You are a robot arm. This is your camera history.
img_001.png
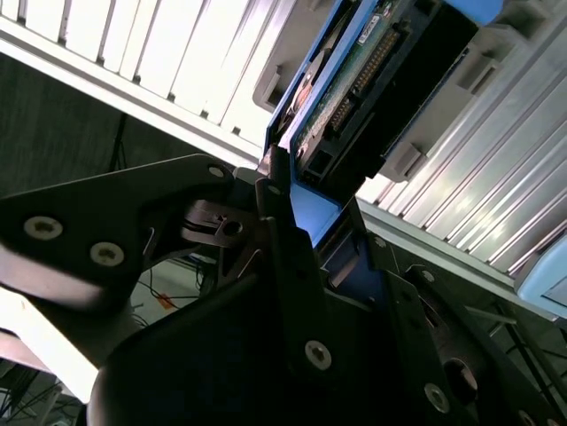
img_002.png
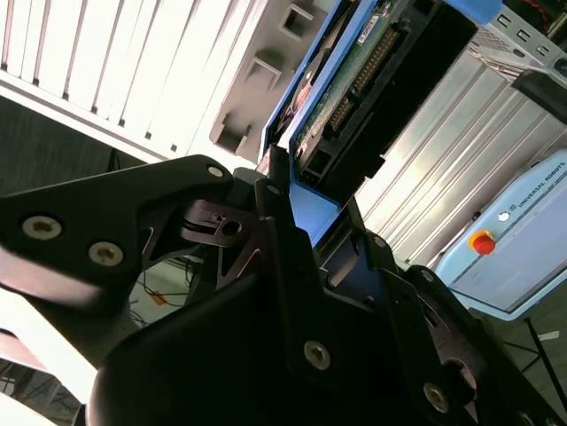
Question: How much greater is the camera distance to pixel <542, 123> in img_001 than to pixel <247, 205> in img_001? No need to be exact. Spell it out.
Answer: Eleven inches

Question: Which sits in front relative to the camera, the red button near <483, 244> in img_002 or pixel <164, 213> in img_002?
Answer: Pixel <164, 213> in img_002

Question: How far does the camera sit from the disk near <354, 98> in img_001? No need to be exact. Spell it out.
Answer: Five inches

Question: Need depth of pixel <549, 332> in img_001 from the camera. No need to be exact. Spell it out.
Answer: Sixty-six inches

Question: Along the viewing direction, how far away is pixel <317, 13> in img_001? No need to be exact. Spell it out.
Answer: Thirteen inches

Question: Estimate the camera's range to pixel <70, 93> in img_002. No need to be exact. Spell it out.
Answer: Nineteen inches

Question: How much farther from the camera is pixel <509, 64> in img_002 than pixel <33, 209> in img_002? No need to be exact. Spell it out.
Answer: Twelve inches

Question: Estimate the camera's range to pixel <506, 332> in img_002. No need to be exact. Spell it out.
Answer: Seventy-three inches

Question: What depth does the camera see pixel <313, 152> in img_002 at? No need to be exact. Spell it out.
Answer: Five inches

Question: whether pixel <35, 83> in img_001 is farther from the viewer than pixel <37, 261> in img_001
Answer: Yes

